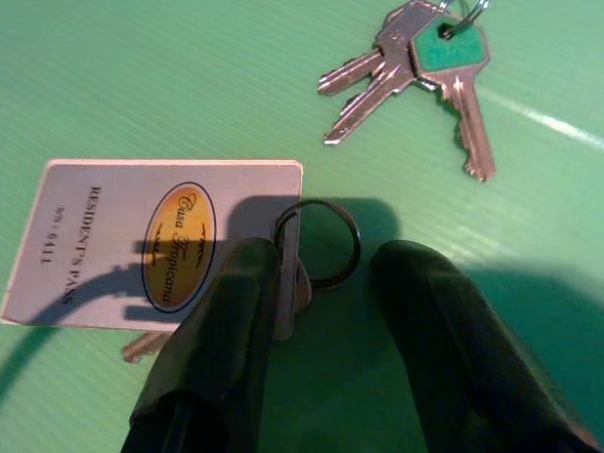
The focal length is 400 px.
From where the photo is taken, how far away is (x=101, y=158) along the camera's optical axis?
0.129 meters

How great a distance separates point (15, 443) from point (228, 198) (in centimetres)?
8.9

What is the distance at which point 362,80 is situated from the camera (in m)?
0.123

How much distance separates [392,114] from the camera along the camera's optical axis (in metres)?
0.120

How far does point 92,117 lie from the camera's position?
0.136 m

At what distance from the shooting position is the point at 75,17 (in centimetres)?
15.4

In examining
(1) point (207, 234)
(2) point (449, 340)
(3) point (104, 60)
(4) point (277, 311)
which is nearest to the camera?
(2) point (449, 340)

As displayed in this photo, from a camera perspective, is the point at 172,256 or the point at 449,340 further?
the point at 172,256

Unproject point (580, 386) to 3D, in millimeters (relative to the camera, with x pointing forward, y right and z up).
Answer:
(92, 65, -37)

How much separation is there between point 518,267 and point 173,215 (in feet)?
0.320

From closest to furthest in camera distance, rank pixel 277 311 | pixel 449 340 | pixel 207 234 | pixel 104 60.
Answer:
pixel 449 340 < pixel 277 311 < pixel 207 234 < pixel 104 60

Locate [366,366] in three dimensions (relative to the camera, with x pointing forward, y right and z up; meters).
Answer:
(0.098, 0.016, -0.035)

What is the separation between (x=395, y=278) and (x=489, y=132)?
5.8 cm

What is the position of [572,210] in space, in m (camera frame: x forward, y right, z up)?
(0.105, 0.071, 0.004)

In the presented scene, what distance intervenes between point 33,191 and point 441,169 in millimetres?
126

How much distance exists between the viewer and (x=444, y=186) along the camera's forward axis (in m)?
0.112

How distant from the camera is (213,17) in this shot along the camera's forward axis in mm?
143

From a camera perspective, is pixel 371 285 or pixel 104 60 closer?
pixel 371 285

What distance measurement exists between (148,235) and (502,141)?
0.107 metres

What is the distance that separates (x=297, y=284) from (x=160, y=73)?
0.090 metres

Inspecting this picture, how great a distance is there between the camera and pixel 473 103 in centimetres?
11.0

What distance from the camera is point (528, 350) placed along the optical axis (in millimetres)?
65

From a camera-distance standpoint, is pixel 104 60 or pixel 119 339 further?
pixel 104 60
